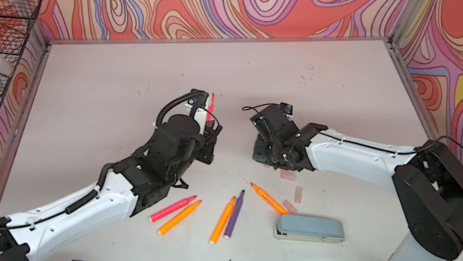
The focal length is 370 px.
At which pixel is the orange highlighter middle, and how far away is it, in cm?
(217, 232), 83.5 cm
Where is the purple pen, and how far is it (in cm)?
(231, 222), 84.9 cm
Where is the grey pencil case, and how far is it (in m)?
(298, 227), 0.795 m
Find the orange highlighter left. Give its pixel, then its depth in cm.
(179, 217), 85.8 cm
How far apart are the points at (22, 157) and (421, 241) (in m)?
0.899
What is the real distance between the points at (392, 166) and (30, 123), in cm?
91.3
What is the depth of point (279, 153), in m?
0.677
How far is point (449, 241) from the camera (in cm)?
45.9
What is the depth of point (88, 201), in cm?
51.1
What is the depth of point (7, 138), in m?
1.045
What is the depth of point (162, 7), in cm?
118.8
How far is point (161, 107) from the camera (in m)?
0.587
